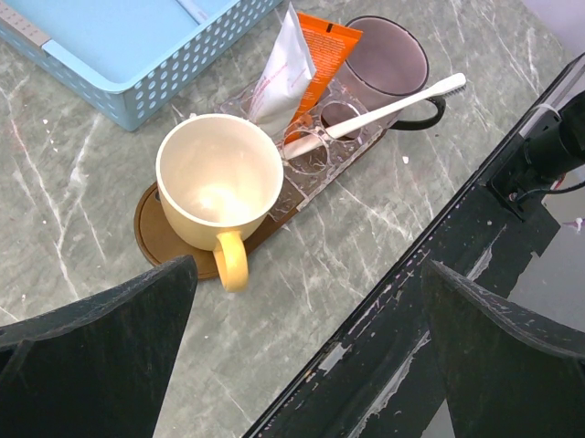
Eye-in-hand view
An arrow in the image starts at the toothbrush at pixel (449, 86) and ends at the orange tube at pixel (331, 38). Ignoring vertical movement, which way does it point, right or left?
left
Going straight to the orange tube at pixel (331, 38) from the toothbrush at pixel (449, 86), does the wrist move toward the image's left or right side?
left
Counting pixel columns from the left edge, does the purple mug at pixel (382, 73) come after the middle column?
yes
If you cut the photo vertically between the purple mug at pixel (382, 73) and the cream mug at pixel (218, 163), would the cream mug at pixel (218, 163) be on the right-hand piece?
no
